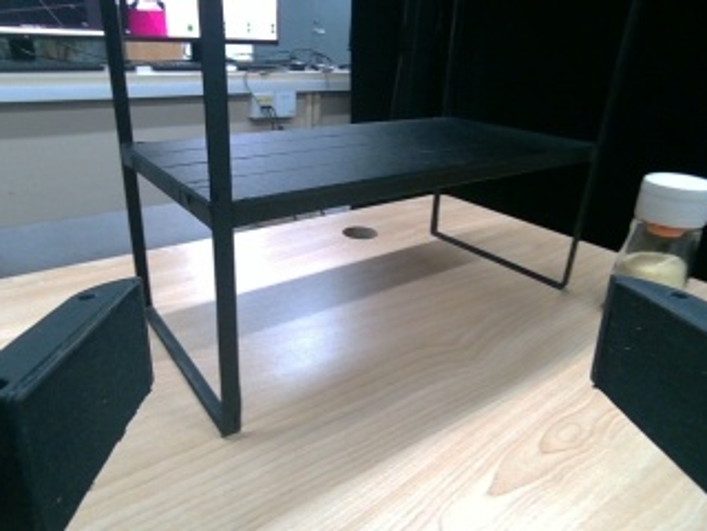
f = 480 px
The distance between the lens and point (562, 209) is 118 cm.
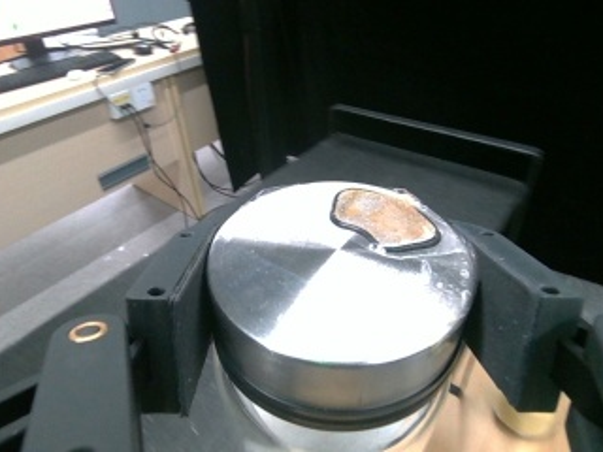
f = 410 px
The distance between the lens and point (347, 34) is 128 cm.
